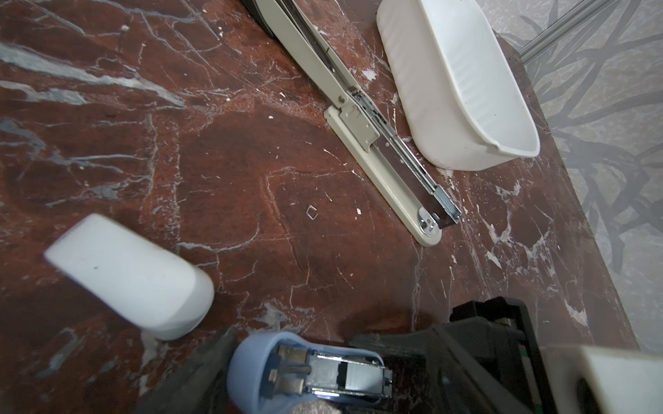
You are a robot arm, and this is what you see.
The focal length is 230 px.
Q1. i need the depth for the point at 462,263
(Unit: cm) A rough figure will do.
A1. approx. 24 cm

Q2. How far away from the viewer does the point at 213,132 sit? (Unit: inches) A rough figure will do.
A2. approx. 6 in

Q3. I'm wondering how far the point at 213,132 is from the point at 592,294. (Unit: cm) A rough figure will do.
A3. approx. 58 cm

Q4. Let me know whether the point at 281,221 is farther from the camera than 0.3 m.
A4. no

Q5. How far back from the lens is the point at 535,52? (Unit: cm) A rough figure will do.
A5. approx. 66 cm

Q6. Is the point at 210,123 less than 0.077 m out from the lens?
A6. no

